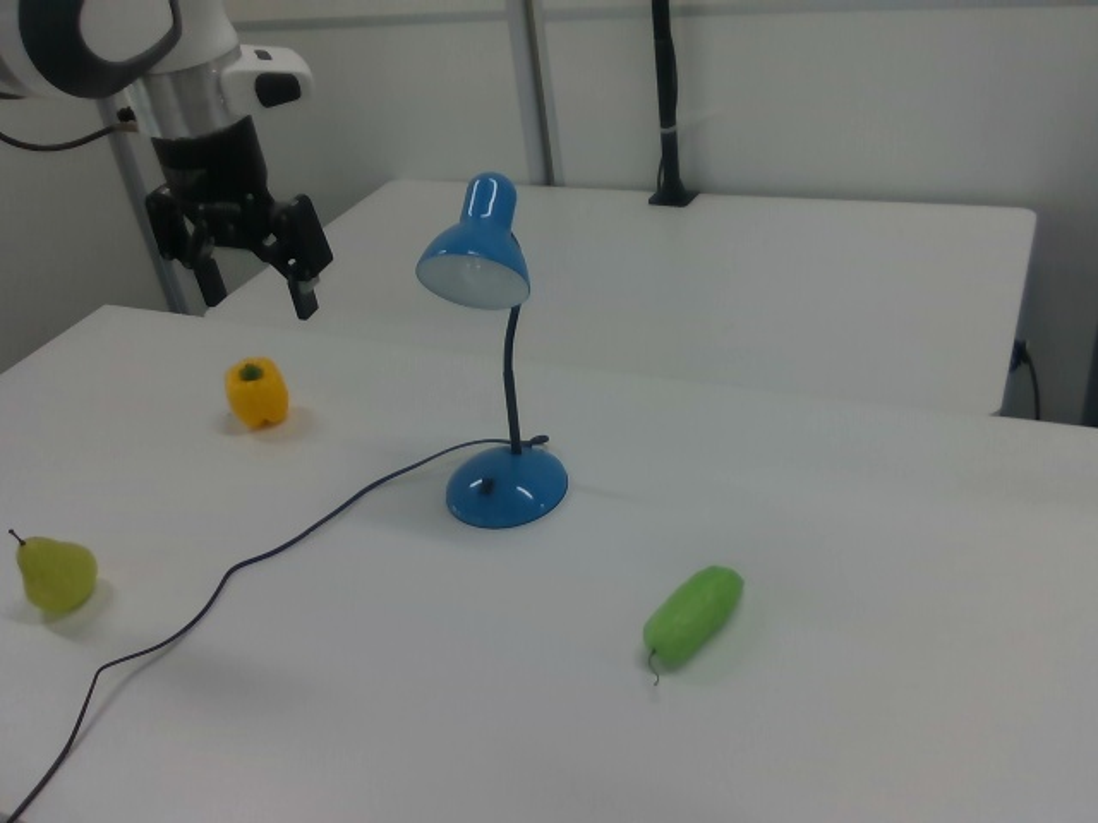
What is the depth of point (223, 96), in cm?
73.7
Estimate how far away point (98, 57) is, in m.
0.630
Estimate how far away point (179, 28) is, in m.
0.684
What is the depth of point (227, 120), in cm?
74.6
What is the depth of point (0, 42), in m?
0.616
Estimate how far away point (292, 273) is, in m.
0.823
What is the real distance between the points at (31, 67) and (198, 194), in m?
0.167
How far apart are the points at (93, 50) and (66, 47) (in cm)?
1.5
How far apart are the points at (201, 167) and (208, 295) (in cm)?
14.7
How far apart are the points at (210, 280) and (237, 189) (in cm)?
12.4
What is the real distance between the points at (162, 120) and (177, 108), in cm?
1.6
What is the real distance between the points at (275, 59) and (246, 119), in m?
0.054
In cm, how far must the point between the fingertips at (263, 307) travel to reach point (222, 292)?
4.5
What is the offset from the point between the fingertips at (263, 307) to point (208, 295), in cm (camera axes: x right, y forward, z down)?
-4.6, 0.0, -1.0
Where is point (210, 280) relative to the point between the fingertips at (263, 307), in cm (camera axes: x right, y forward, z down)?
-4.5, -0.1, -2.3
